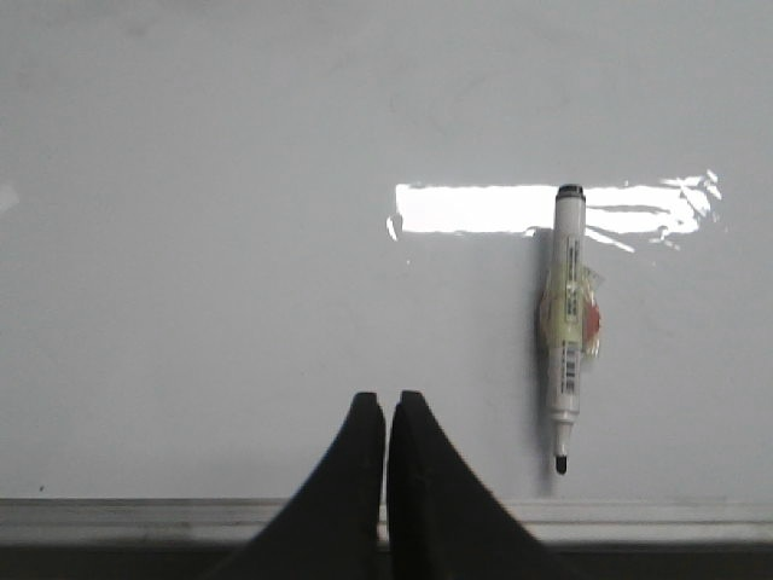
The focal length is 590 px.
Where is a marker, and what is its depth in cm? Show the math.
Position in the image: (564, 301)
Opposite edges: (561, 473), (565, 185)
Apparent span = √((565 - 561)² + (473 - 185)²) = 288 px
True span ≈ 14.0 cm
Depth = focal length × true span / apparent span = 590 × 14.0 / 288 = 28.7 cm
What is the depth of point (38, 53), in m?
0.359
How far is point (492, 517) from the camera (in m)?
0.074
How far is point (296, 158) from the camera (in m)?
0.339
